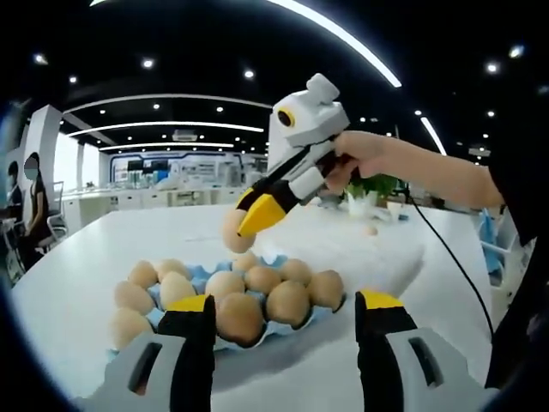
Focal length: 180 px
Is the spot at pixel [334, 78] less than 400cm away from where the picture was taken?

yep

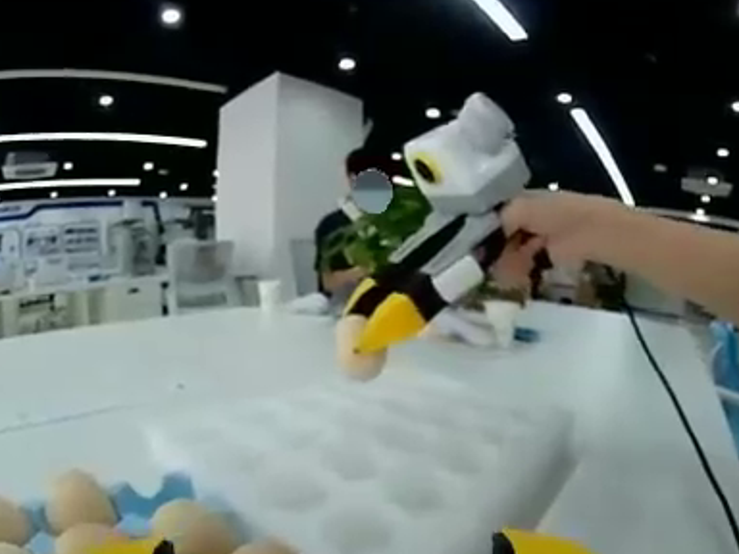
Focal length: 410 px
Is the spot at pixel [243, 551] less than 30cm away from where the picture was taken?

yep

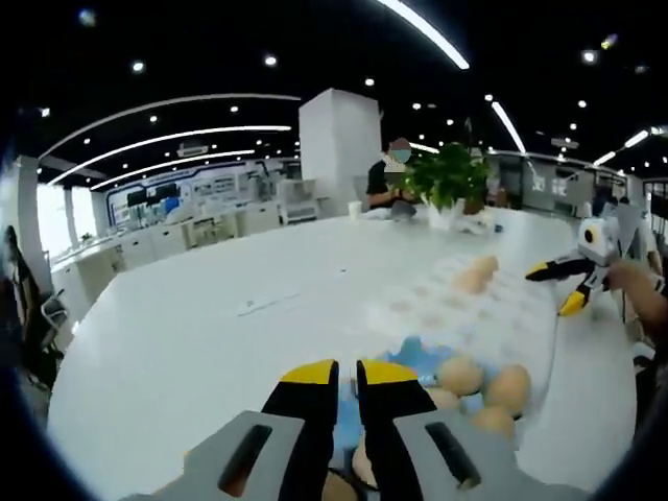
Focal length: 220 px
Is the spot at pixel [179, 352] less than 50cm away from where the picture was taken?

yep

